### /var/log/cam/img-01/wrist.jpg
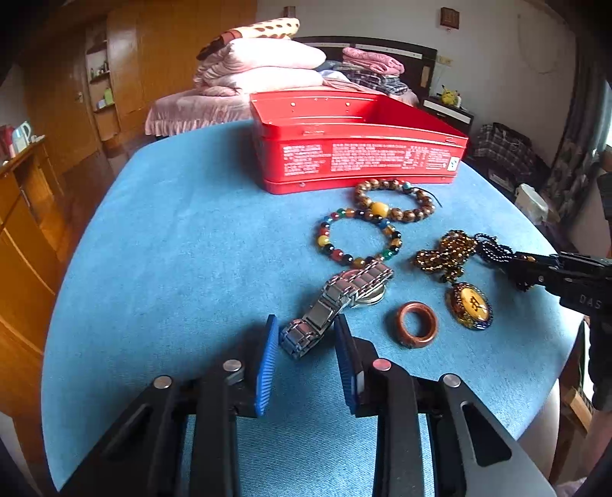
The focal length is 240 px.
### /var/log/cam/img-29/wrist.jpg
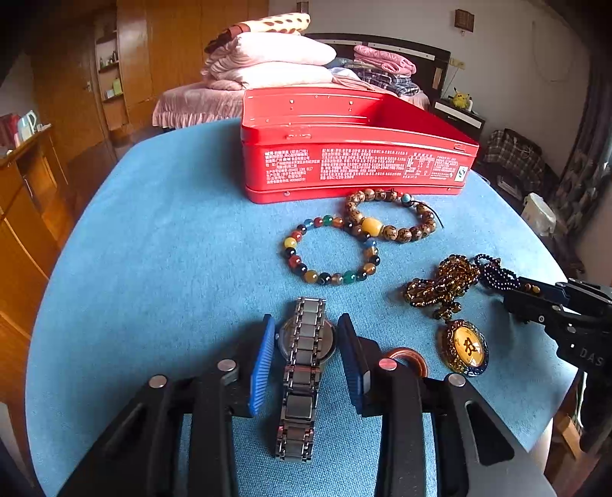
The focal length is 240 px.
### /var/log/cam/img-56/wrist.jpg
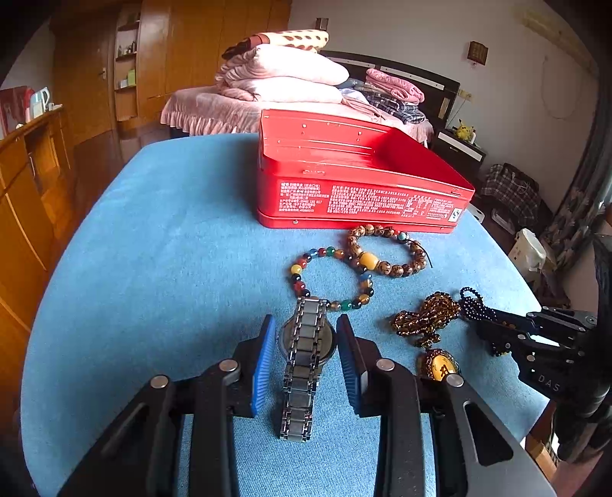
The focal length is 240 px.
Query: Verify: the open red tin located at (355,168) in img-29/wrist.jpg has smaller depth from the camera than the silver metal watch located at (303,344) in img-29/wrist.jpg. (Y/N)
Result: N.
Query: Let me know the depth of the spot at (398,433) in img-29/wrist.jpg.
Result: The camera is 0.044 m from the spot at (398,433) in img-29/wrist.jpg.
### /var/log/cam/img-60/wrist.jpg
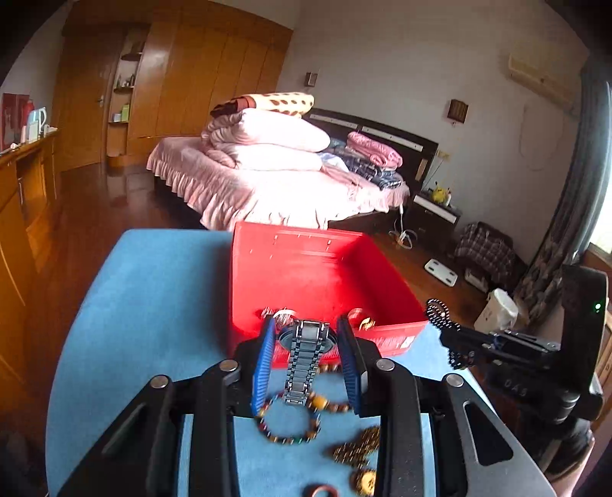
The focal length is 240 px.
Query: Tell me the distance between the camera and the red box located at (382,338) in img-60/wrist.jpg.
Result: Around 0.256 m.
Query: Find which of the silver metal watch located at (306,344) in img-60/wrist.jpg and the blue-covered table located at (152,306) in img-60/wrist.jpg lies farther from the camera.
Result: That's the blue-covered table.
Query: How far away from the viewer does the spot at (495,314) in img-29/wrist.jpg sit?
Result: Depth: 0.130 m.
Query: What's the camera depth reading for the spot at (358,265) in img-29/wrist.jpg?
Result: The camera is 0.155 m from the spot at (358,265) in img-29/wrist.jpg.
